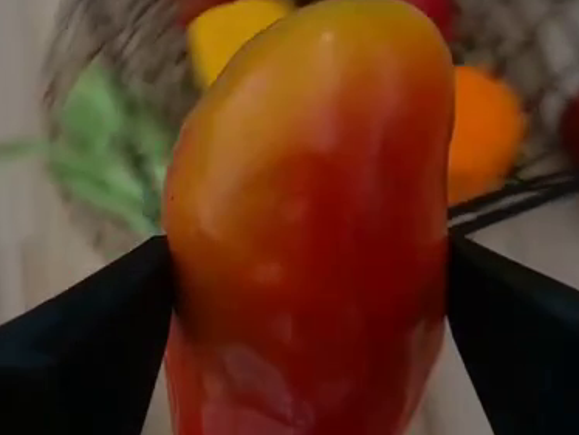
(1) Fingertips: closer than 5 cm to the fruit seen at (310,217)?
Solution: yes
